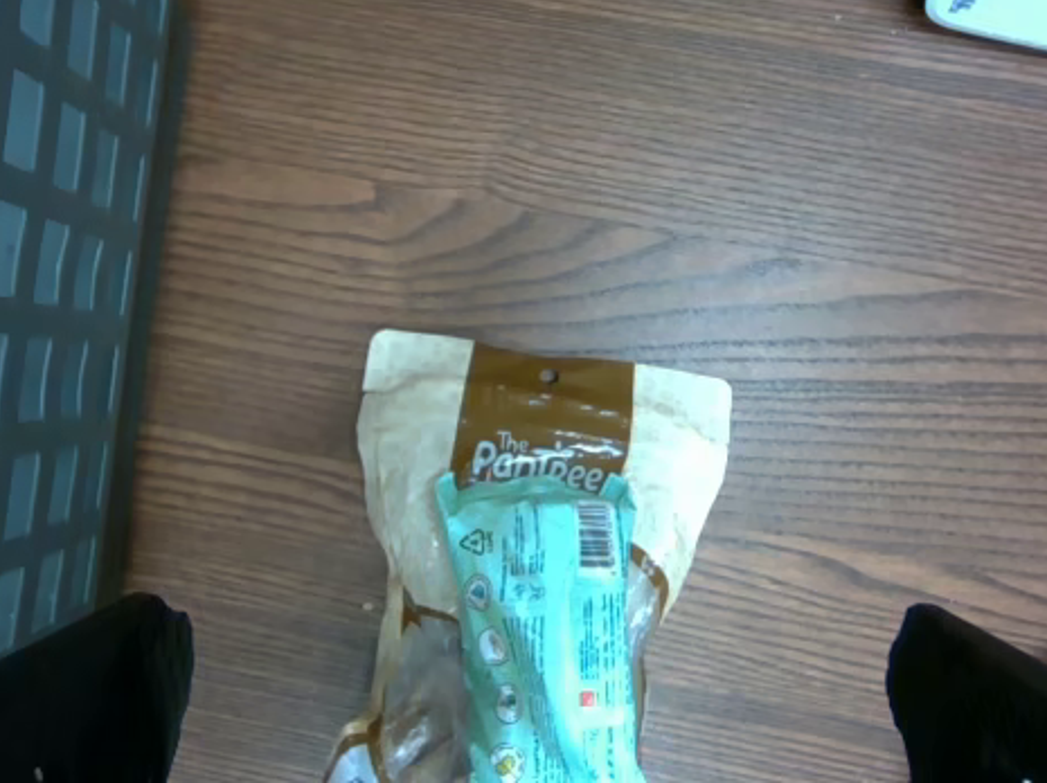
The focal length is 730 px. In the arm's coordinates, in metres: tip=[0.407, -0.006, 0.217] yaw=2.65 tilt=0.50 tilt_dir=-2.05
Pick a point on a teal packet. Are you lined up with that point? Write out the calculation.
Teal packet: at (537, 532)
Spot straight below the gripper: (531, 488)
Gap right in the image ≈ 0.002 m
Gap up in the image ≈ -0.015 m
Image right, in the arm's axes = (cos(yaw), sin(yaw)) = (cos(2.65), sin(2.65)) = (-0.882, 0.472)
Image up, in the arm's axes = (-sin(yaw), cos(yaw)) = (-0.472, -0.882)
Move = gap right · image right + gap up · image up = 0.002 · (-0.882, 0.472) + (-0.015) · (-0.472, -0.882) = (0.005, 0.014) m
Goal = tip + move = (0.407, -0.006) + (0.005, 0.014) = (0.412, 0.008) m
Length of the move = √(0.005² + 0.014²) = 0.015 m
Lined up (within 0.02 m)? 0.015 < 0.02, so yes
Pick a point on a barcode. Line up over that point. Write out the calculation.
Barcode: at (597, 511)
Spot straight below the gripper: (531, 488)
Gap right in the image ≈ 0.025 m
Gap up in the image ≈ -0.009 m
Image right, in the arm's axes = (cos(yaw), sin(yaw)) = (cos(2.65), sin(2.65)) = (-0.882, 0.472)
Image up, in the arm's axes = (-sin(yaw), cos(yaw)) = (-0.472, -0.882)
Move = gap right · image right + gap up · image up = 0.025 · (-0.882, 0.472) + (-0.009) · (-0.472, -0.882) = (-0.018, 0.020) m
Goal = tip + move = (0.407, -0.006) + (-0.018, 0.020) = (0.389, 0.014) m
Length of the move = √((-0.018)² + 0.020²) = 0.027 m
Lined up before moving (within 0.02 m)? 0.027 ≥ 0.02, so no
